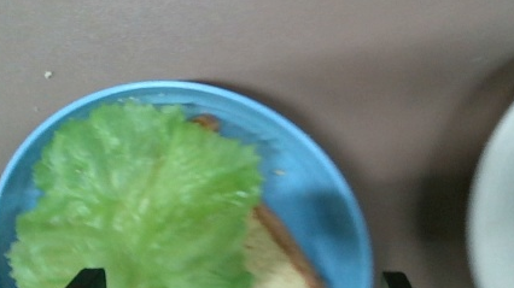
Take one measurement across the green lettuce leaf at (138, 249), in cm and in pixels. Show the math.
True size: about 10.9 cm
Endpoints: (17, 237), (244, 260)
Size in the image = sqrt((244 - 17)^2 + (260 - 237)^2) = 228 px
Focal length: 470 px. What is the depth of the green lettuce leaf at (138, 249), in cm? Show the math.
Depth = focal length * true size / size in the image = 470 * 10.9 / 228 = 22.5 cm
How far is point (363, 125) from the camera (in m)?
0.25
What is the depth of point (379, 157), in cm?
24.8
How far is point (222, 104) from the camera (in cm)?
22.8
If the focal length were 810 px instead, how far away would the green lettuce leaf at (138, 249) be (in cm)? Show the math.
Depth = focal length * true size / size in the image = 810 * 10.9 / 228 = 38.7 cm
